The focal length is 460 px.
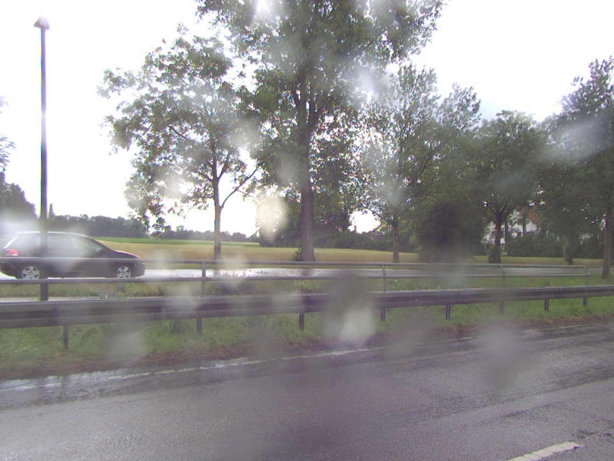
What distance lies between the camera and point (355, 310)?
1039 cm

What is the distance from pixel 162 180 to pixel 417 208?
23013 mm

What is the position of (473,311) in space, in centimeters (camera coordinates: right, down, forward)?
(388, 184, 1100)

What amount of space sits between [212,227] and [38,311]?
19216mm

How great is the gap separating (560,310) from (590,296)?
5329 millimetres

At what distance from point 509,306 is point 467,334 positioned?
3.80 m

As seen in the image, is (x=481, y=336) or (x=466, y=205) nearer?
(x=481, y=336)

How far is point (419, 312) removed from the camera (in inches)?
401

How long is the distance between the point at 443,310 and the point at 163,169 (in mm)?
15672

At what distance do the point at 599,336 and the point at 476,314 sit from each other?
2369 millimetres

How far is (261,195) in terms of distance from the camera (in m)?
25.9

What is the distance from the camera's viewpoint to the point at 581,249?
73647mm

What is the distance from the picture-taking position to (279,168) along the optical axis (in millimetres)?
28610

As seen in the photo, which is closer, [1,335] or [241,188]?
[1,335]

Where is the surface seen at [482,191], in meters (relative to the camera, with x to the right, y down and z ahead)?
(15.55, -3.30, 42.36)

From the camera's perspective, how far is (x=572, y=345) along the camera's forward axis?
792cm

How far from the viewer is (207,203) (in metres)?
27.1

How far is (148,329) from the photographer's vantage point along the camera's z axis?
7017 mm

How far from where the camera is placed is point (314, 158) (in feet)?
95.2

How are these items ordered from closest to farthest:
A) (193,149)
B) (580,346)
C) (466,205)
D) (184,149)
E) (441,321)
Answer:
(580,346) → (441,321) → (193,149) → (184,149) → (466,205)

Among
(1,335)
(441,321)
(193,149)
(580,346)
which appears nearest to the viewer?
(1,335)

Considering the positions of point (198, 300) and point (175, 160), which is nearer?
point (198, 300)

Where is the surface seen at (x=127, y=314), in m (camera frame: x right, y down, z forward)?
(-2.55, 1.15, 6.38)
